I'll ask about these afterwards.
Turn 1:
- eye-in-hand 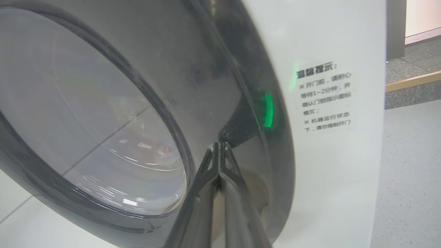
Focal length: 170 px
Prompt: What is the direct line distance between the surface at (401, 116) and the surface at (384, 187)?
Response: 36.6 cm

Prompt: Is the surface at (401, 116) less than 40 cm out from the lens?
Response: no

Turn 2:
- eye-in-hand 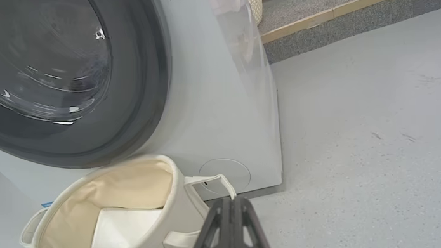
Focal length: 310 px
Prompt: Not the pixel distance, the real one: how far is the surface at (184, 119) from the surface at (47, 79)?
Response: 26.9 cm

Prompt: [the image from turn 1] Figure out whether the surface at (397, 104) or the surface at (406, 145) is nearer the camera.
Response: the surface at (406, 145)

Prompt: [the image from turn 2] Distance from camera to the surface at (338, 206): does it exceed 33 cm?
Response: yes

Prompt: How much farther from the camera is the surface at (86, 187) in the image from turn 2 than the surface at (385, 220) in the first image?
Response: 25.5 cm

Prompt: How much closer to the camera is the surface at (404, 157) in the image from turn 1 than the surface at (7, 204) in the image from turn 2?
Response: 68.8 cm

